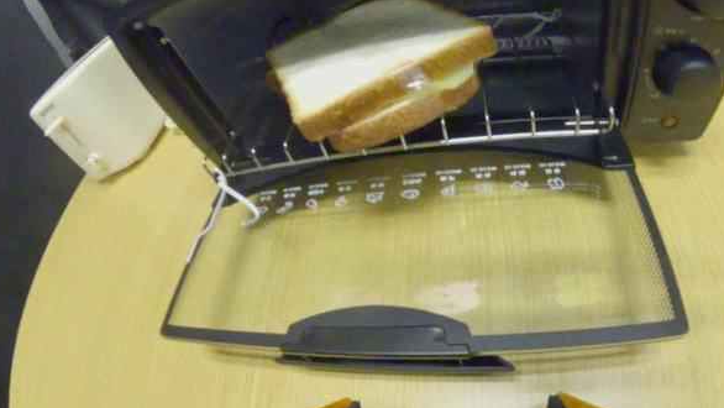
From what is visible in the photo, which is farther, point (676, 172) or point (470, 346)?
point (676, 172)

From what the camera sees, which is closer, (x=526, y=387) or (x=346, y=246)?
(x=526, y=387)

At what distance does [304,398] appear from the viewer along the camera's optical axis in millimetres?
168

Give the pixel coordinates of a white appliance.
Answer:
(95, 109)

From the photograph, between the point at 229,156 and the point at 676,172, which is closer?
the point at 676,172

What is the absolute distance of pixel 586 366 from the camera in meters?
0.135

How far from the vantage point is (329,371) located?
178 millimetres

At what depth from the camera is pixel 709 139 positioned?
0.203 meters

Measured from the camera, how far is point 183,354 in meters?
0.210

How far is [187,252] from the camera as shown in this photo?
0.273 metres

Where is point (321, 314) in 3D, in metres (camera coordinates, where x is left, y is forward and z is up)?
(0.020, 0.175, -0.057)

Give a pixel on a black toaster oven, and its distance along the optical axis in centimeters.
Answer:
(685, 35), 12.7 centimeters

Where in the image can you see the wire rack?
(505,127)

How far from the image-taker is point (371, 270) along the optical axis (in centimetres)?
20.3

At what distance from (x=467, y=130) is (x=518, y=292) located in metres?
0.107

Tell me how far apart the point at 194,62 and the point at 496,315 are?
0.772 feet

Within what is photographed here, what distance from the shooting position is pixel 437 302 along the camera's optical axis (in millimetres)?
176

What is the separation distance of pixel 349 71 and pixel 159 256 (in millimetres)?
216

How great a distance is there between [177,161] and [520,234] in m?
0.348

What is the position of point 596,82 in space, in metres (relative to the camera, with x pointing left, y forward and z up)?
(-0.122, 0.181, 0.082)
